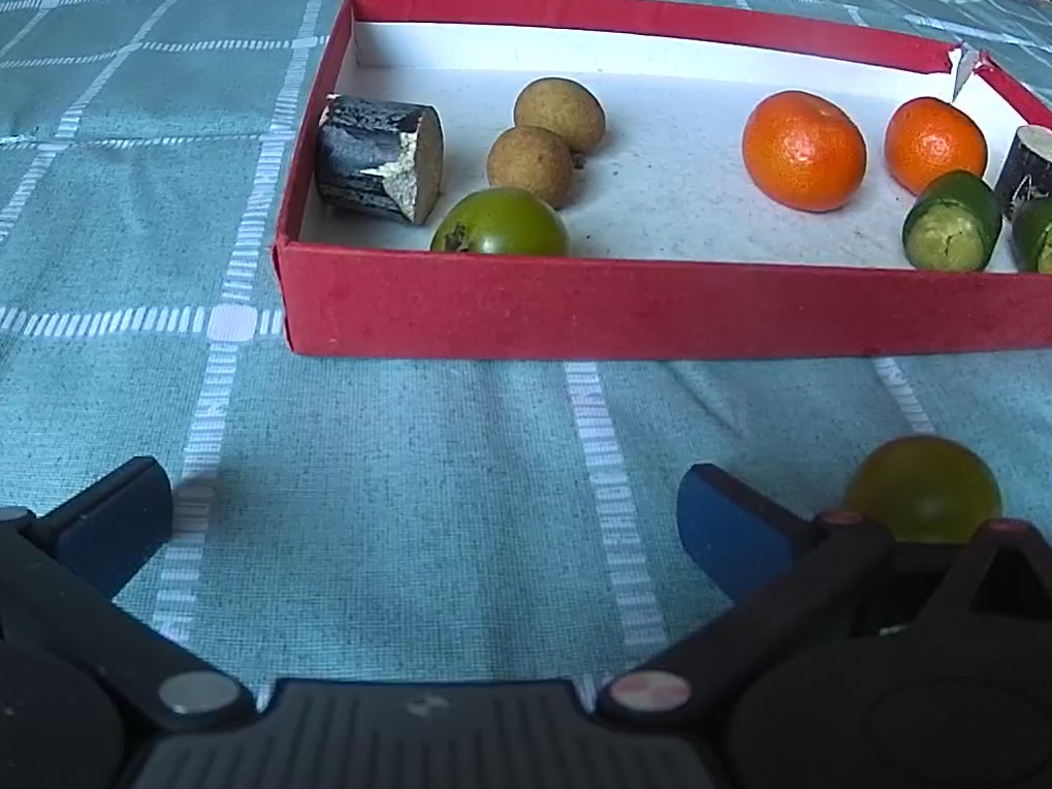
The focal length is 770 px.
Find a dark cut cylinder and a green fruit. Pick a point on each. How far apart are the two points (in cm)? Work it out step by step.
Dark cut cylinder: pixel (376, 150), depth ≈ 20.9 cm
Green fruit: pixel (502, 220), depth ≈ 17.7 cm
Gap in the image plane ≈ 3.8 cm
Depth gap = 20.9 − 17.7 = 3.2 cm
Total distance = √(gap in the image plane² + depth gap²) = √(3.8² + 3.2²) = 5.0 cm
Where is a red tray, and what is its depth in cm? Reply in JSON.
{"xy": [680, 94], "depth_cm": 30.8}
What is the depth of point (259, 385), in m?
0.18
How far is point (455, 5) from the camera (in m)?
0.31
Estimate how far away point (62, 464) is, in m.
0.16
